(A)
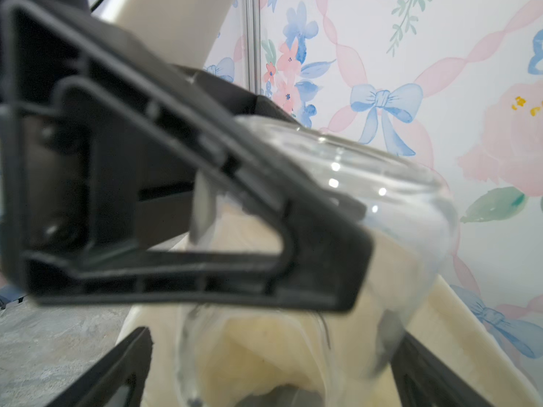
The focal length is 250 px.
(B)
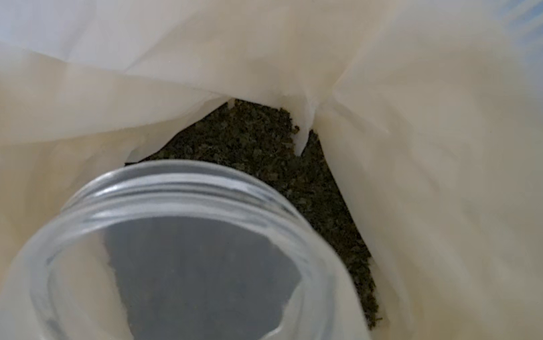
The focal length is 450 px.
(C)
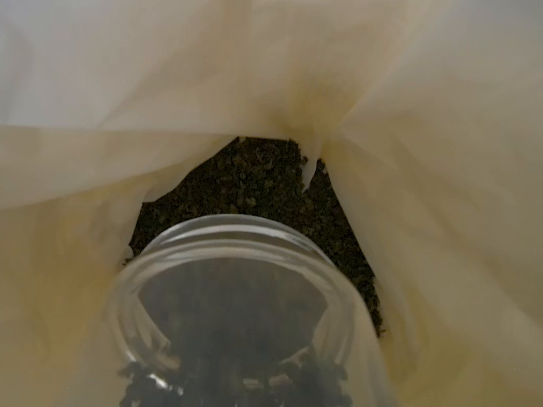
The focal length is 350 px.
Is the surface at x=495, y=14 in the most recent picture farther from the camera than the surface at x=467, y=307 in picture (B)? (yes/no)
no
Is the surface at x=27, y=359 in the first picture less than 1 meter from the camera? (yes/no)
yes
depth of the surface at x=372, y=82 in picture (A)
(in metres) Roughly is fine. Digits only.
0.48
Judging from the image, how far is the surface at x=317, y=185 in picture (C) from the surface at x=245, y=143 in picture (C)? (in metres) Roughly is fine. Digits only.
0.06
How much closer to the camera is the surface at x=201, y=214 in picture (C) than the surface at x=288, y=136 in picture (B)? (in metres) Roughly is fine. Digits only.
0.08
